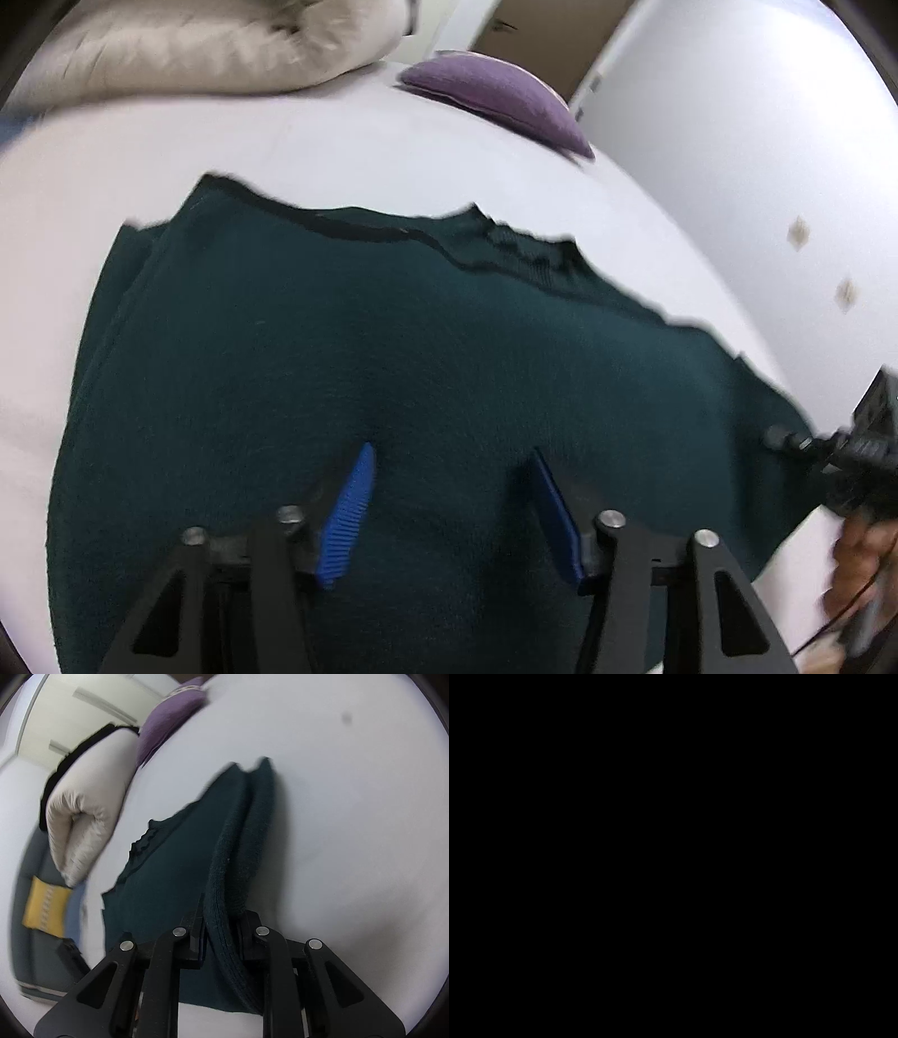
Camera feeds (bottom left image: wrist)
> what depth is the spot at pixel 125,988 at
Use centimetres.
It's 4.4cm away.
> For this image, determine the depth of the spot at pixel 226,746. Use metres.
About 0.243m from the camera.
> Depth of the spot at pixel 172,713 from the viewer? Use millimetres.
Its depth is about 399mm.
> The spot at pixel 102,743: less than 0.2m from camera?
No
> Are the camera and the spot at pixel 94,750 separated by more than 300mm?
Yes
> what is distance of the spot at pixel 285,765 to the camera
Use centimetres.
15.8cm or so.
